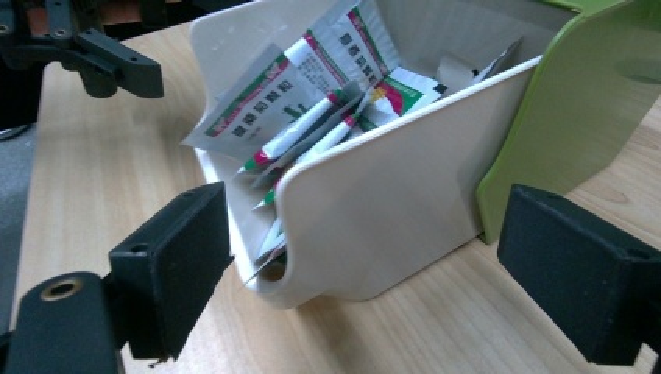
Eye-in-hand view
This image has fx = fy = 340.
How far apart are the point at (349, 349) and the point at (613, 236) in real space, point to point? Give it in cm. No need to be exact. about 13 centimetres
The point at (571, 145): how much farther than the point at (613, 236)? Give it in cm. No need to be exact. about 10 centimetres
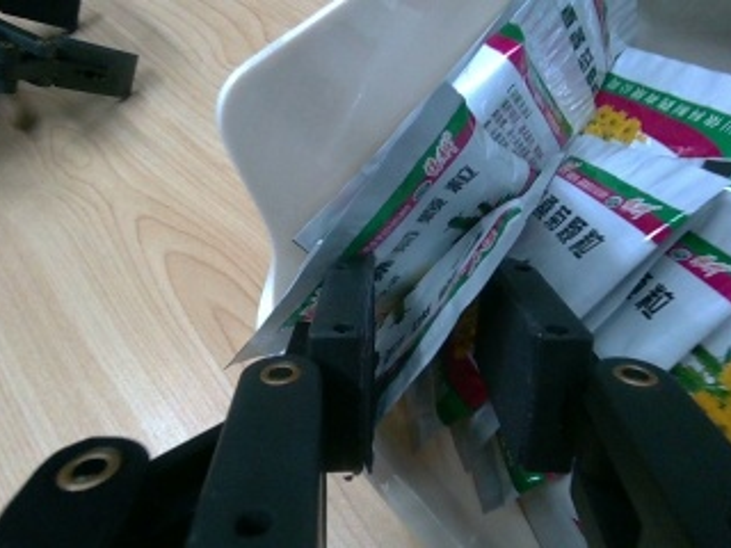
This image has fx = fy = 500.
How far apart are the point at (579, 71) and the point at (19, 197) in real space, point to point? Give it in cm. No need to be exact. about 26 centimetres
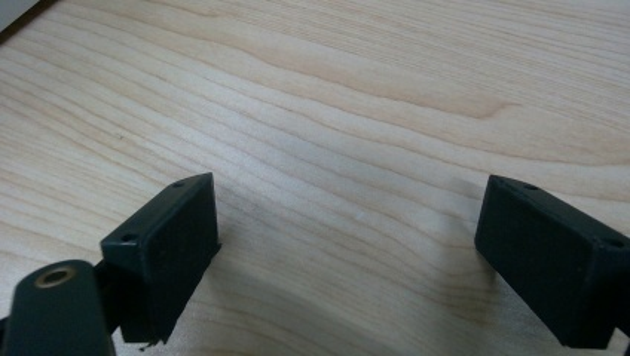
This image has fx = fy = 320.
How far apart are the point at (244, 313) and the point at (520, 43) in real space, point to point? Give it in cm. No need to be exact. about 16 centimetres
